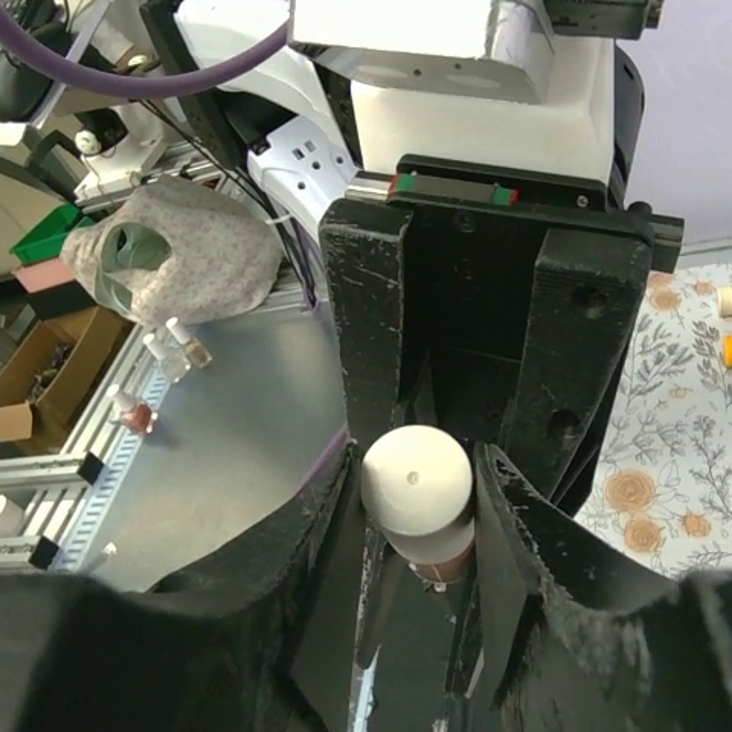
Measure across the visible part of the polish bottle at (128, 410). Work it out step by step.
True span ≈ 6.0 cm
Edges: (107, 394), (151, 427)
Span in pixels = √((151 − 107)² + (427 − 394)²) = 55 px
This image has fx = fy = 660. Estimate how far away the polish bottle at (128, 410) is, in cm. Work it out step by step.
Depth = focal length × true span ÷ span in pixels = 660 × 6.0 ÷ 55 = 72.0 cm
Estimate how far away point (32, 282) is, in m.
2.169
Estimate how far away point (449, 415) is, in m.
0.202
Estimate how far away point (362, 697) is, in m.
0.477
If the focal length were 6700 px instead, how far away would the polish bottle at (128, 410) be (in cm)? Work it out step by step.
Depth = focal length × true span ÷ span in pixels = 6700 × 6.0 ÷ 55 = 730.9 cm
